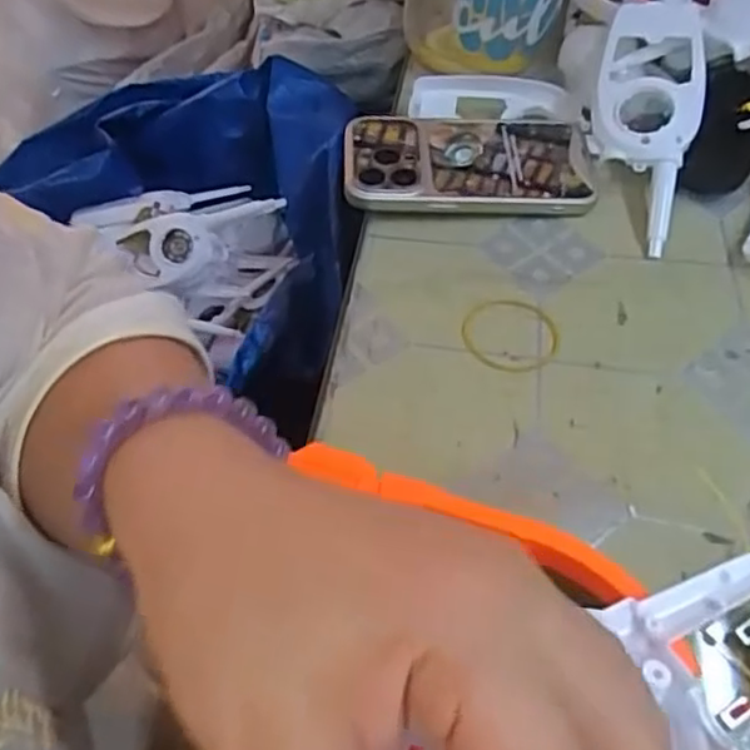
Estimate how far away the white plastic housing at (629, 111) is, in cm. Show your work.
Edges: (696, 6), (646, 254)
Actual size ≈ 15.0 cm
Size in the image = sqrt((696 - 646)^2 + (254 - 6)^2) = 253 px
Focal length ≈ 780 px
Depth = focal length * actual size / size in the image = 780 * 15.0 / 253 = 46.2 cm
